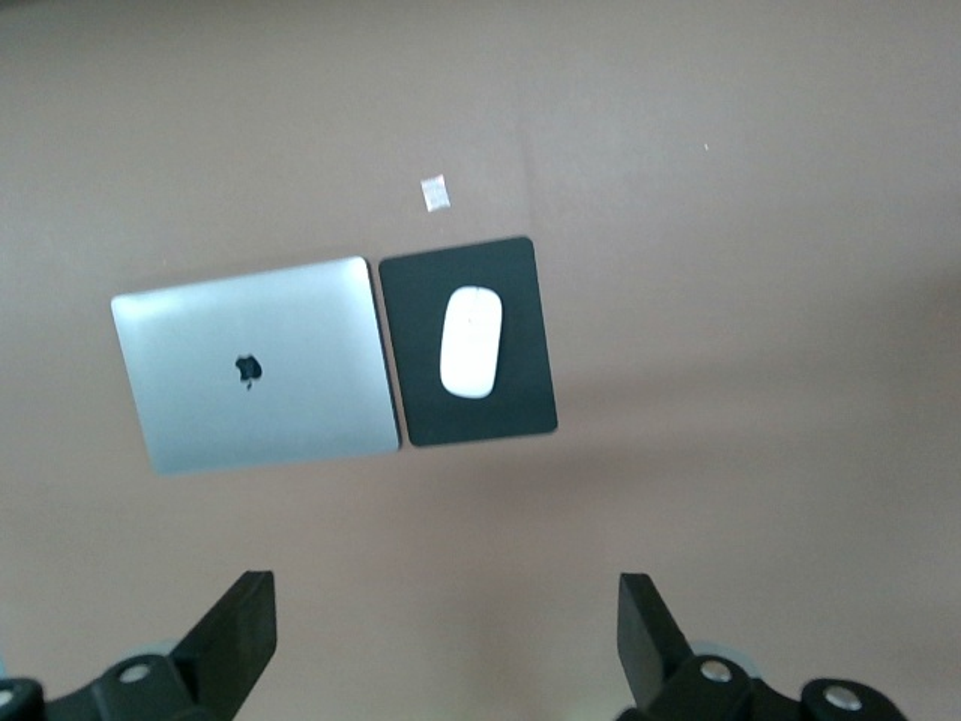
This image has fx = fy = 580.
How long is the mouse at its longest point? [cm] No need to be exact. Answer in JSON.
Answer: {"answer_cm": 12}
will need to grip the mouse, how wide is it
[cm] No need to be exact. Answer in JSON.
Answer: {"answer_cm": 6}
